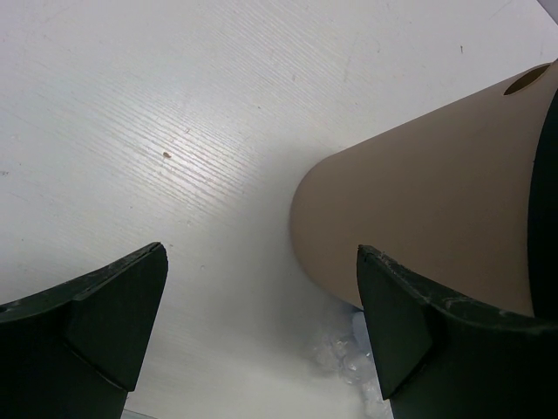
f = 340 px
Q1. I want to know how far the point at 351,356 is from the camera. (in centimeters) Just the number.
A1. 37.1

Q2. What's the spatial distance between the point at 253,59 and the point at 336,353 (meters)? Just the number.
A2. 0.313

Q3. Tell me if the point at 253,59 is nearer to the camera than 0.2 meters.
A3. No.

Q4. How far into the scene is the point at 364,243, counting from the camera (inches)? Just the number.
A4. 8.7

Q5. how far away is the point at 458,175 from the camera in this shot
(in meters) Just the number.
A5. 0.152

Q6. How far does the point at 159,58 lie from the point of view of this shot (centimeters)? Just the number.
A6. 30.1

